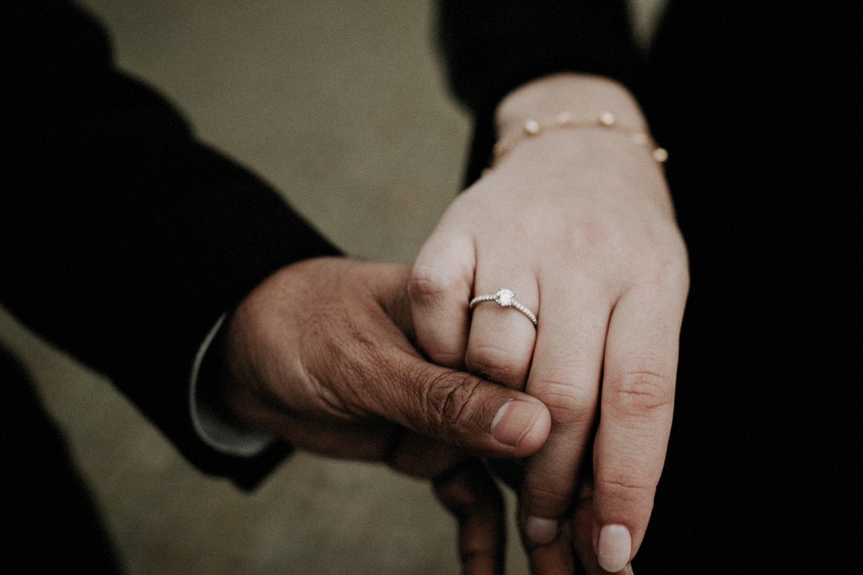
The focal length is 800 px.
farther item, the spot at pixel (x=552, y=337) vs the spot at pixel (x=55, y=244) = the spot at pixel (x=55, y=244)
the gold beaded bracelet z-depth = 0.268 metres
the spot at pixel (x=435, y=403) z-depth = 0.205 metres
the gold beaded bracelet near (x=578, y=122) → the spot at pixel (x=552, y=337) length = 0.093 metres
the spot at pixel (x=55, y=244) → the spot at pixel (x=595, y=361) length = 0.168 metres
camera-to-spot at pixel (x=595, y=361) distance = 0.208 metres
